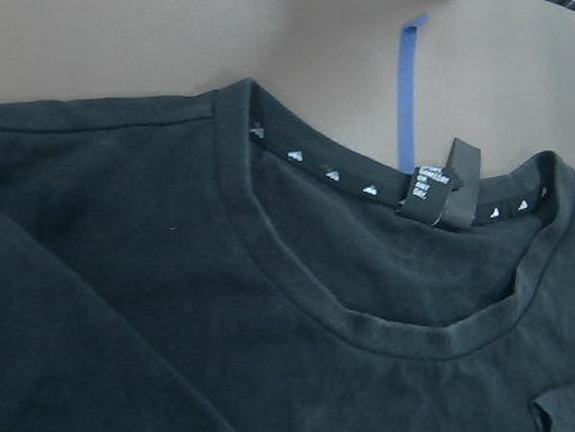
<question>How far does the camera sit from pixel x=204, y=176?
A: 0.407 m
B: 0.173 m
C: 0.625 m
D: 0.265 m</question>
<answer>D: 0.265 m</answer>
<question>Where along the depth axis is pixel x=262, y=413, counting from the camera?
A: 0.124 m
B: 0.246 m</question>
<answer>B: 0.246 m</answer>
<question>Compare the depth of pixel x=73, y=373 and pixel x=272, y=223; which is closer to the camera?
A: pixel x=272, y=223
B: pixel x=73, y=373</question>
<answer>B: pixel x=73, y=373</answer>
